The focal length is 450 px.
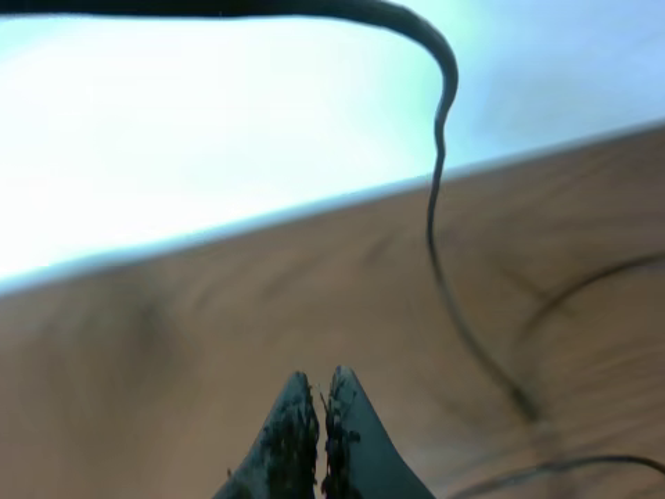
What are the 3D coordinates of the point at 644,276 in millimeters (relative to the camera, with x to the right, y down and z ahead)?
(308, 27, 455)

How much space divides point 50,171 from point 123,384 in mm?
305

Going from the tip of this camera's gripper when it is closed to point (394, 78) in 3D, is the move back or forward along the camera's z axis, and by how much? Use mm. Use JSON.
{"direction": "forward", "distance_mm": 312}

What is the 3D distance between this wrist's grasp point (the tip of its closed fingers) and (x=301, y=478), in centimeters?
3.6

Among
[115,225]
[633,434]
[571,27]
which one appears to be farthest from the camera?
[115,225]

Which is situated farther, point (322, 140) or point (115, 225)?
point (115, 225)

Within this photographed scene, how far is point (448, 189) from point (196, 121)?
309 mm

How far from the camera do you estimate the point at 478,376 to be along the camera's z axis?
18.47 inches

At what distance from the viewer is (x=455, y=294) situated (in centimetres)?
50.9

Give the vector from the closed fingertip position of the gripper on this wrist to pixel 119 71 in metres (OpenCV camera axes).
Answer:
(-0.175, -0.185, 0.274)

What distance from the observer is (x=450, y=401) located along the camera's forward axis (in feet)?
1.539

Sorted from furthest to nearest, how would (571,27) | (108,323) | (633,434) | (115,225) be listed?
(108,323)
(115,225)
(633,434)
(571,27)

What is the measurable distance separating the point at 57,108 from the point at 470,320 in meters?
0.462

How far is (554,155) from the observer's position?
0.532 metres

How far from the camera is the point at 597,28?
37.9cm

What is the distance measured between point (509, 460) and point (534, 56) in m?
0.372

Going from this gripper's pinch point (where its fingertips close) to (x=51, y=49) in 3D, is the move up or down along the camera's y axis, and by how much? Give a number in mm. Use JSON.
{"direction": "up", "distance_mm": 194}

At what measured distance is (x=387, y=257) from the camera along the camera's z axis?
553 mm

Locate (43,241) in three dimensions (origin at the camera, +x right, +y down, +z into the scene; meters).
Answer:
(-0.411, -0.011, 0.615)

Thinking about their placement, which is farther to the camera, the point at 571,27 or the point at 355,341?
the point at 355,341

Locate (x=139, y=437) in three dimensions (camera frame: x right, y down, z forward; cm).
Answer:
(-25.1, 24.4, 57.0)

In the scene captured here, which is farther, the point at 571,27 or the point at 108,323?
the point at 108,323

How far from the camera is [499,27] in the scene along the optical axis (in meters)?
0.368

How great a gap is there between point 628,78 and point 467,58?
0.166 meters

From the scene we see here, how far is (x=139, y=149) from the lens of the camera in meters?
0.459

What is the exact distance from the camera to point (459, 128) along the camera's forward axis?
47.7 cm

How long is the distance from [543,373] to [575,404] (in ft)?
0.120
